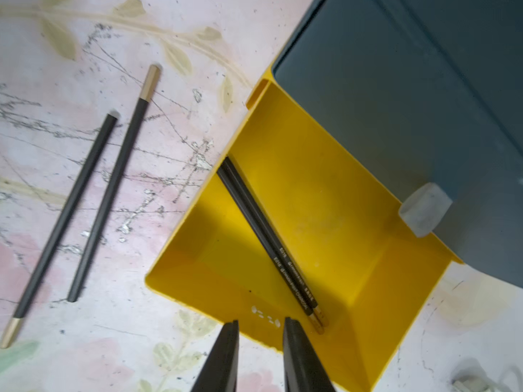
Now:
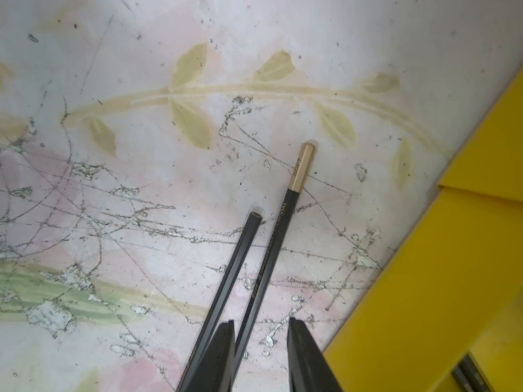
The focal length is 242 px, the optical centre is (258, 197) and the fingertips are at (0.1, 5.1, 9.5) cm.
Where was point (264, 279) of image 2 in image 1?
[116, 173]
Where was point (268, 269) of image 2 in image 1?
[121, 165]
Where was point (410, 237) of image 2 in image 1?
[232, 146]
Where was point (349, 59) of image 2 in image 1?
[186, 13]
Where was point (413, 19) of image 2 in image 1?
out of view
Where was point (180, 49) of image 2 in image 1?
out of view
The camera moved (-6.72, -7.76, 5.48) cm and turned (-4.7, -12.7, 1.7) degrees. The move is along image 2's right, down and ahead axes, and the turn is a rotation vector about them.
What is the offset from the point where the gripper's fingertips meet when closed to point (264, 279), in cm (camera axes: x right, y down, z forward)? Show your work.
Match in image 1: (116, 173)
Lens distortion: small
With the camera's turn undone = (116, 173) rotated by (4.7, 12.7, -1.7) degrees = (179, 159)
Disparity in y = 159 − 279 = -120 px
Pixels from centre = 159 − 197 = -38 px
Depth = (focal length × move down − pixels from centre × move ahead) / disparity = (242 × (-7.76) − (-38) × 5.48) / (-120) = (-1877.92 − (-208.24)) / (-120) = -1669.68 / (-120) = 13.9 cm
Right of the camera ≈ 0.3 cm
Down from the camera ≈ 4.4 cm
Offset = (right, down, depth) − fingertips = (0.3, 4.4, 13.9) − (0.1, 5.1, 9.5) = (0.2, -0.7, 4.4) cm
Between the fingers? no
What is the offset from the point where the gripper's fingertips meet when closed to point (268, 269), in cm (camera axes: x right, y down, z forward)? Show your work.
Match in image 1: (121, 165)
Lens distortion: small
With the camera's turn undone = (121, 165) rotated by (4.7, 12.7, -1.7) degrees = (183, 151)
Disparity in y = 151 − 269 = -118 px
Pixels from centre = 151 − 197 = -46 px
Depth = (focal length × move down − pixels from centre × move ahead) / disparity = (242 × (-7.76) − (-46) × 5.48) / (-118) = (-1877.92 − (-252.08)) / (-118) = -1625.84 / (-118) = 13.8 cm
Right of the camera ≈ 0.6 cm
Down from the camera ≈ 3.9 cm
Offset = (right, down, depth) − fingertips = (0.6, 3.9, 13.8) − (0.1, 5.1, 9.5) = (0.5, -1.2, 4.3) cm
Between the fingers? no
